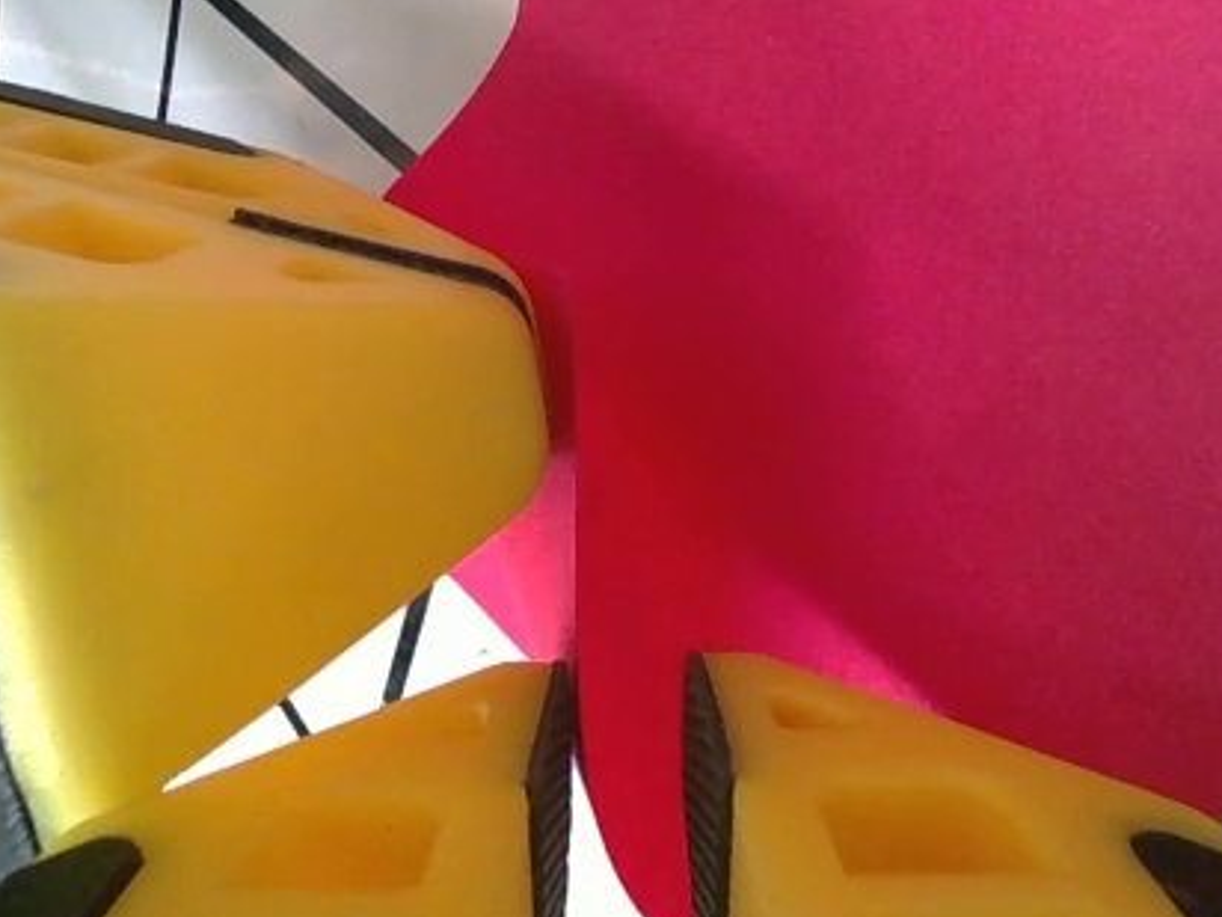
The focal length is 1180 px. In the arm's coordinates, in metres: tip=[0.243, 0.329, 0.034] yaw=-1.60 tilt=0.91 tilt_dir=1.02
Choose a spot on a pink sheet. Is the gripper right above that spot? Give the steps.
Pink sheet: pixel (1009, 126)
Going straight down, the gripper lands at: (804, 647)
Error right in the image ≈ 0.021 m
Error up in the image ≈ 0.047 m
Image right, in the arm's axes = (cos(yaw), sin(yaw)) = (cos(-1.60), sin(-1.60)) = (-0.029, -1.000)
Image up, in the arm's axes = (-sin(yaw), cos(yaw)) = (1.000, -0.029)
Move = error right * image right + error up * image up = 0.021 * (-0.029, -1.000) + 0.047 * (1.000, -0.029) = (0.046, -0.022) m
Goal = tip + move = (0.243, 0.329) + (0.046, -0.022) = (0.289, 0.307) m
Length of the move = sqrt(0.046^2 + (-0.022)^2) = 0.051 m
Lined up (within 0.02 m)? 0.051 >= 0.02, so no
